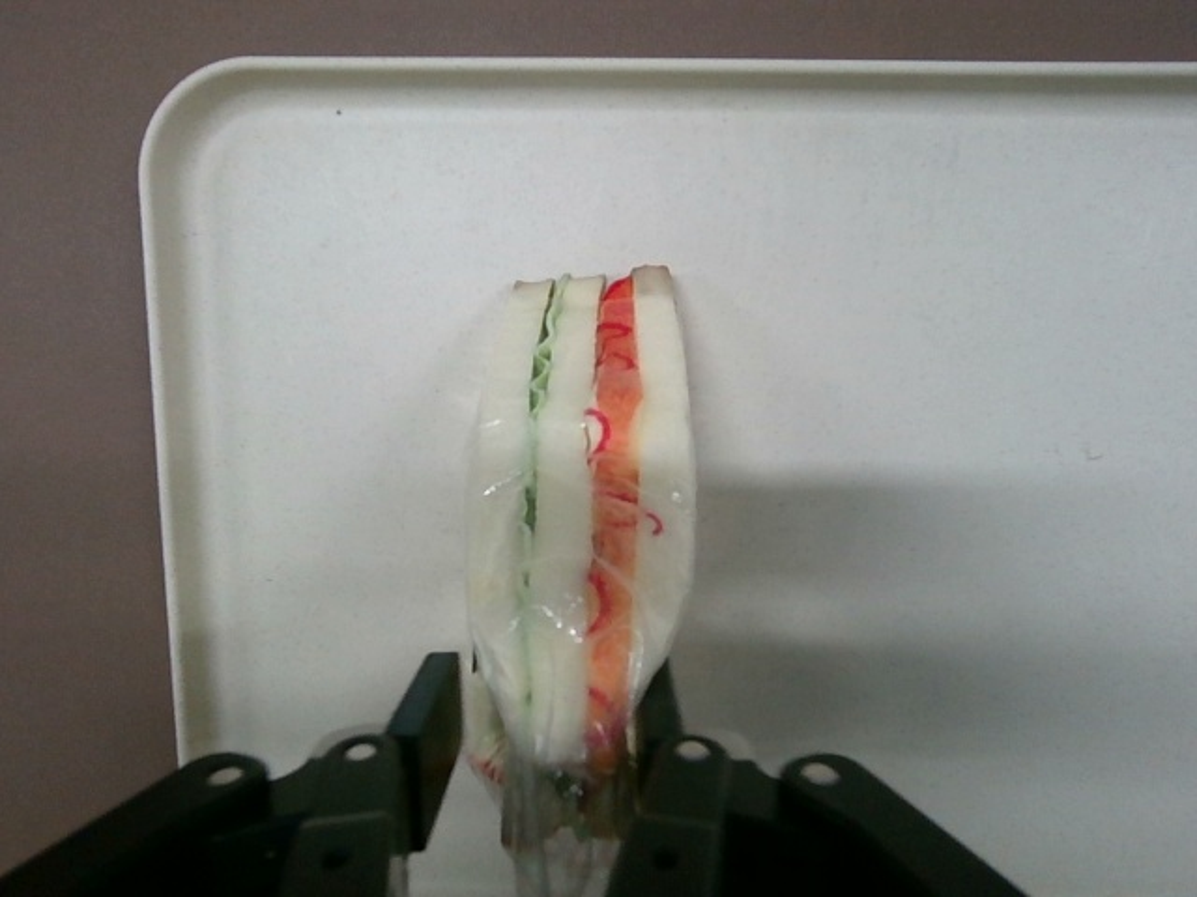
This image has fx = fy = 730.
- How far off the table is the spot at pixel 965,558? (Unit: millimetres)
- about 0 millimetres
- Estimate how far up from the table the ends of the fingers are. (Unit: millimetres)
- about 62 millimetres
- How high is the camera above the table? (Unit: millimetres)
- about 218 millimetres
